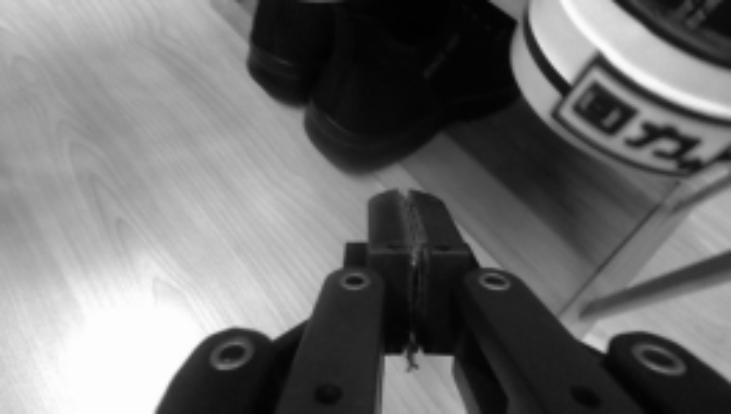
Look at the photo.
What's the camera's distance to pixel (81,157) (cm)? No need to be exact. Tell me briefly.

30 cm or so.

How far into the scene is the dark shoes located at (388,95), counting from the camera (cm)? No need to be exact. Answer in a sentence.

I'd estimate 26 cm.

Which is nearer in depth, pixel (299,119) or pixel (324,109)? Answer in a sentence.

Pixel (324,109) is in front.

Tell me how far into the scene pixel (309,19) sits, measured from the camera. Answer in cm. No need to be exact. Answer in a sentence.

It's about 27 cm away.

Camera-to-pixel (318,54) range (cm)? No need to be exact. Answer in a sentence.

Its depth is about 29 cm.

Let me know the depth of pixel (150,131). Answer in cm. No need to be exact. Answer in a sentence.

It's roughly 32 cm from the lens.

